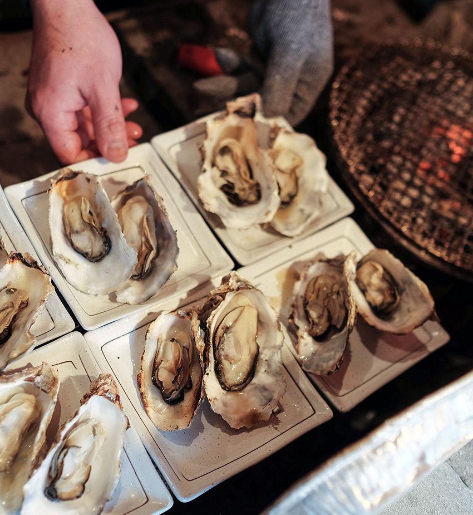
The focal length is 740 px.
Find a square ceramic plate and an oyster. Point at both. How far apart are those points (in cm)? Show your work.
Square ceramic plate: pixel (207, 427), depth ≈ 54.0 cm
Oyster: pixel (240, 353), depth ≈ 55.7 cm
Difference in the image plane ≈ 5.7 cm
Depth difference = 55.7 - 54.0 = 1.7 cm
Distance = √(difference in the image plane² + depth difference²) = √(5.7² + 1.7²) = 5.9 cm
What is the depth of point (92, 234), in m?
0.568
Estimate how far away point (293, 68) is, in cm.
72.2
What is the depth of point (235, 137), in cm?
65.8
